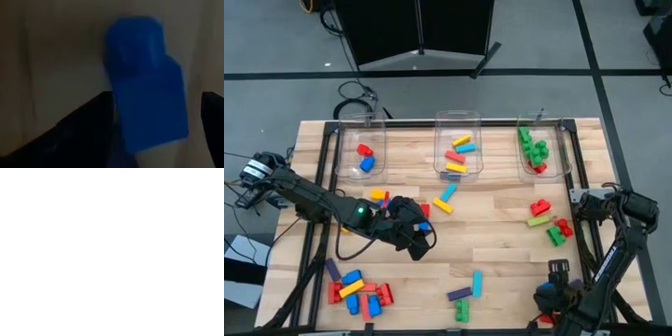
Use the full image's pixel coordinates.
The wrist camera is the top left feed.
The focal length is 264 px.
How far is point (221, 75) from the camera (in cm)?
15.8
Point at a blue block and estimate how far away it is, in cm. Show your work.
Position in the image: (145, 84)
Endpoints: (131, 18), (161, 143)
Span in pixels = √((161 − 131)² + (143 − 18)²) = 129 px
True span ≈ 5.9 cm
Distance from the camera = focal length × true span / span in pixels = 264 × 5.9 / 129 = 12.1 cm
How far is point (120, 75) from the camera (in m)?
0.114
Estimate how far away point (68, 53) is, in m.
0.130
